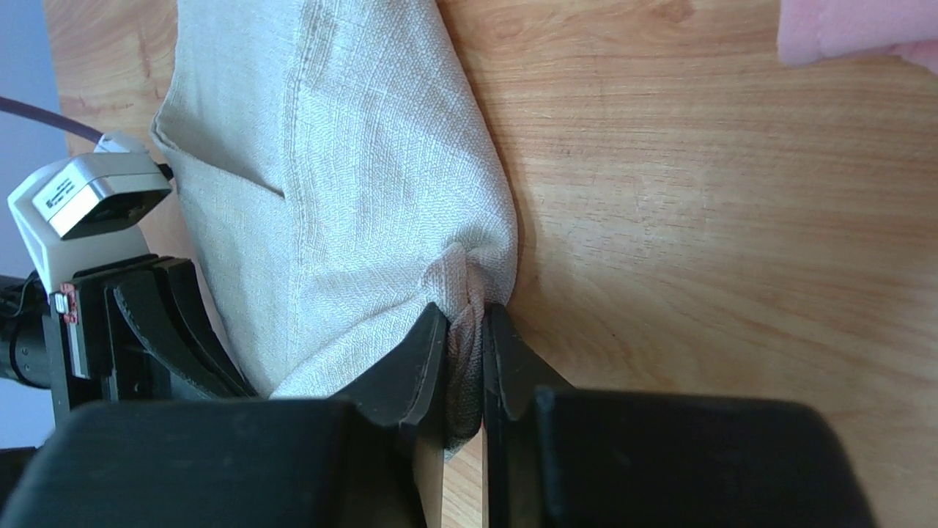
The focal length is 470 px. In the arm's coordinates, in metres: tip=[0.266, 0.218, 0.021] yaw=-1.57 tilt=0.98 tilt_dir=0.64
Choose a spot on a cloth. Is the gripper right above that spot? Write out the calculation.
Cloth: at (320, 134)
Going straight down, the gripper lands at: (483, 309)
Gap right in the image ≈ -0.071 m
Gap up in the image ≈ 0.062 m
Image right, in the arm's axes = (cos(yaw), sin(yaw)) = (cos(-1.57), sin(-1.57)) = (0.001, -1.000)
Image up, in the arm's axes = (-sin(yaw), cos(yaw)) = (1.000, 0.001)
Move = gap right * image right + gap up * image up = -0.071 * (0.001, -1.000) + 0.062 * (1.000, 0.001) = (0.062, 0.071) m
Goal = tip + move = (0.266, 0.218) + (0.062, 0.071) = (0.328, 0.289) m
Distance to move = sqrt(0.062^2 + 0.071^2) = 0.094 m
Lined up (within 0.02 m)? 0.094 >= 0.02, so no
